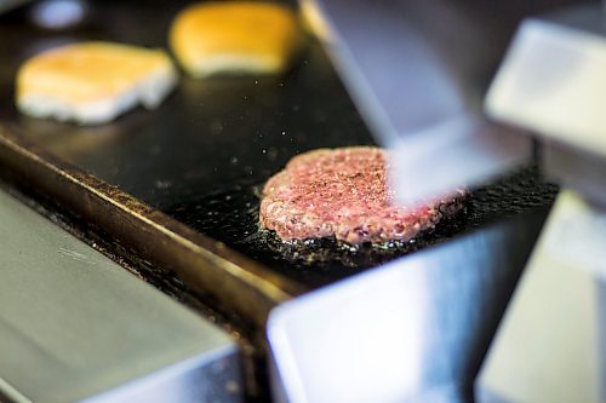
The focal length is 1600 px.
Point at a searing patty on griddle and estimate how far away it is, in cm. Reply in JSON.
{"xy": [344, 200], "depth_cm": 84.8}
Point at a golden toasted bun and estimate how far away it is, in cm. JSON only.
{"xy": [93, 81], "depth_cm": 108.9}
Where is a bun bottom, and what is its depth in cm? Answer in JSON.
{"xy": [99, 107], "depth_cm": 107.6}
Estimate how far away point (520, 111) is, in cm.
67.3
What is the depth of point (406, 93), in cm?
68.2
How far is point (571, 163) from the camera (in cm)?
69.7
